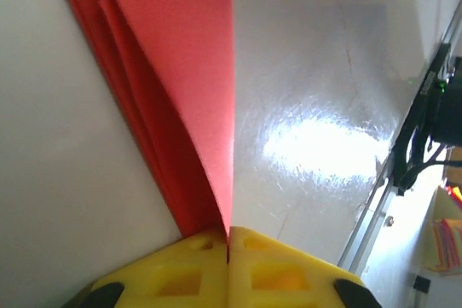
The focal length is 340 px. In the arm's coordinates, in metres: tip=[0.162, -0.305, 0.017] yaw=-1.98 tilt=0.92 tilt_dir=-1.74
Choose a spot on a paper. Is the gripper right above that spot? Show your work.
Paper: at (172, 19)
Spot straight below the gripper: (214, 238)
Gap right in the picture ~ -0.017 m
Gap up in the picture ~ 0.060 m
Picture right, in the arm's axes = (cos(yaw), sin(yaw)) = (cos(-1.98), sin(-1.98)) = (-0.398, -0.917)
Picture up, in the arm's axes = (-sin(yaw), cos(yaw)) = (0.917, -0.398)
Move = gap right * picture right + gap up * picture up = -0.017 * (-0.398, -0.917) + 0.060 * (0.917, -0.398) = (0.062, -0.008) m
Goal = tip + move = (0.162, -0.305) + (0.062, -0.008) = (0.224, -0.313) m
Length of the move = sqrt(0.062**2 + (-0.008)**2) = 0.063 m
Lined up (within 0.02 m)? 0.063 >= 0.02, so no
